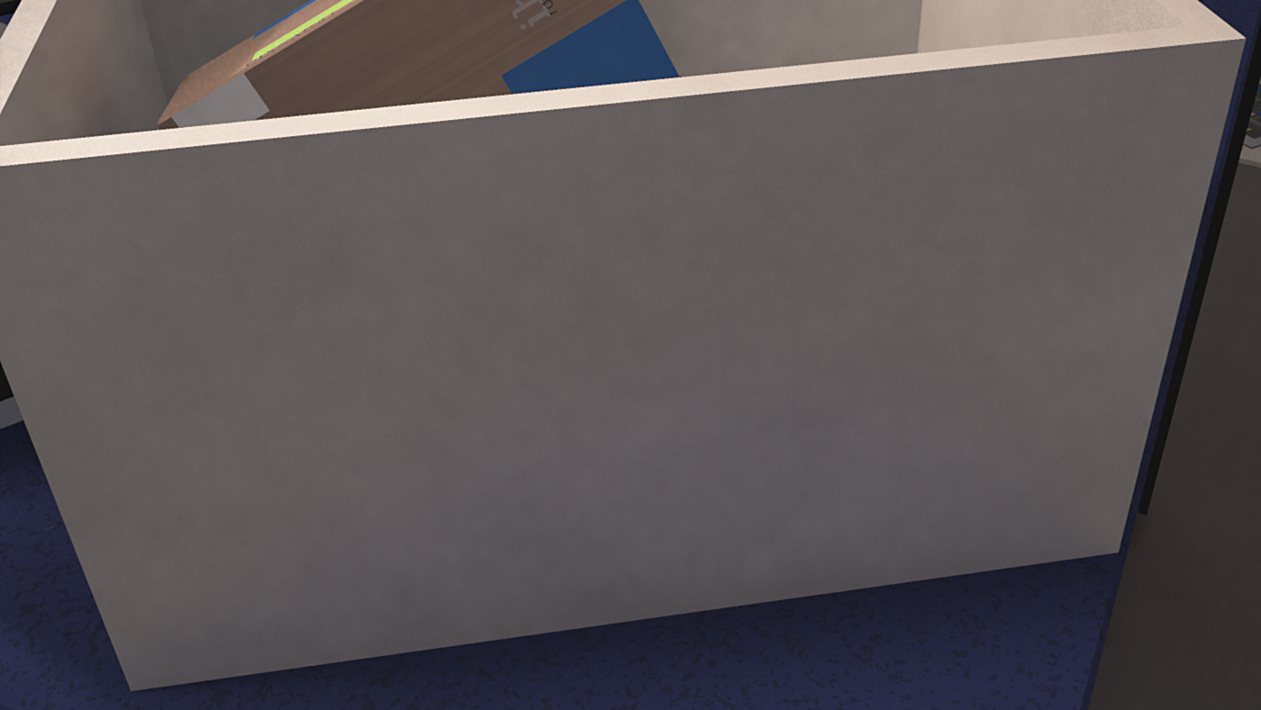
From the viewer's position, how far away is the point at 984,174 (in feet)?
1.086

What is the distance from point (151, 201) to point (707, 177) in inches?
4.98

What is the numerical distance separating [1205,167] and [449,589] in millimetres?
232

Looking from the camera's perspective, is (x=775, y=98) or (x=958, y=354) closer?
(x=775, y=98)

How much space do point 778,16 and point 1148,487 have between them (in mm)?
930

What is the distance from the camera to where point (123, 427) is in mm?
337

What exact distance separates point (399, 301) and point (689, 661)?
141mm

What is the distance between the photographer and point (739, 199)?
0.325 m

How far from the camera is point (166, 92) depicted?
19.12 inches

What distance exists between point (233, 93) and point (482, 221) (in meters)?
0.099

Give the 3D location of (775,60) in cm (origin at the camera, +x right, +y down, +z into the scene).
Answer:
(5.5, -11.2, 51.4)

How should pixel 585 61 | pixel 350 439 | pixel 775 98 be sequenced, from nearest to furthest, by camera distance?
pixel 775 98 < pixel 350 439 < pixel 585 61

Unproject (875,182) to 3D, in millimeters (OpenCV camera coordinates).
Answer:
(59, -42, 328)

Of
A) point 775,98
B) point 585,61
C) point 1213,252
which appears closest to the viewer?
point 775,98

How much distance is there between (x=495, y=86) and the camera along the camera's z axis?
382 mm

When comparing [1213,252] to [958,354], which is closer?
[958,354]

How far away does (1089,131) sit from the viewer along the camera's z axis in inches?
12.92

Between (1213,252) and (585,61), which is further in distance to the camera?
(1213,252)

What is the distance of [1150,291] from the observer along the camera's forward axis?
0.361 metres

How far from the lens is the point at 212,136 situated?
299 mm

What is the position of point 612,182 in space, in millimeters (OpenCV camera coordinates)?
(-4, -40, 317)

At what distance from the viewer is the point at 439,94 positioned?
380 mm

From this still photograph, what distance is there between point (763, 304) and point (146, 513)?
17.0cm
